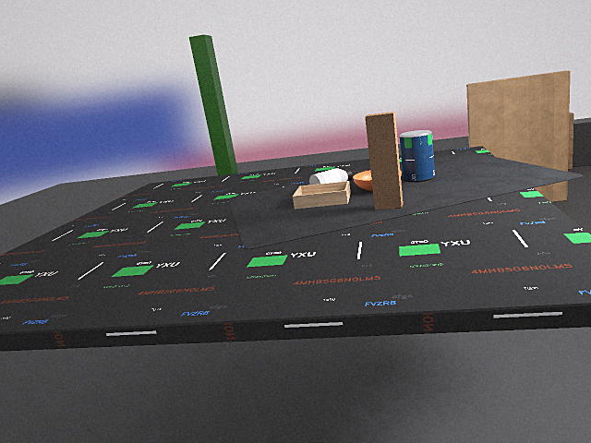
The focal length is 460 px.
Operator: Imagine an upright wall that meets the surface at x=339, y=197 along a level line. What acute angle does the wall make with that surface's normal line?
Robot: Roughly 90°
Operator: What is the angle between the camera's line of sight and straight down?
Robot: Roughly 73°
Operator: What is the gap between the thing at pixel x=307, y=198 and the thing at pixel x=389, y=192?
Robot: Roughly 0.072 meters
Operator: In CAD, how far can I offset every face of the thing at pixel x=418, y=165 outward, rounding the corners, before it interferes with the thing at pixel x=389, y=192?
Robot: Roughly 0.170 meters
